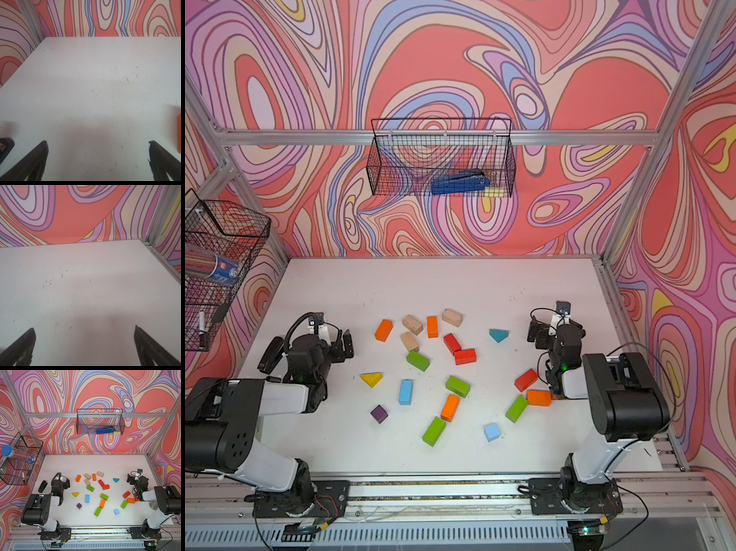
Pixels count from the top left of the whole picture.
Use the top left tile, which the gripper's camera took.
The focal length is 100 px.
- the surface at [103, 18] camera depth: 14.2 inches.
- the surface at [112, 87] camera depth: 8.9 inches.
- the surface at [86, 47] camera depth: 13.5 inches.
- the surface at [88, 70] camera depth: 10.6 inches.
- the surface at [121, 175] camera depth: 5.3 inches.
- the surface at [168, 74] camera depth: 9.1 inches.
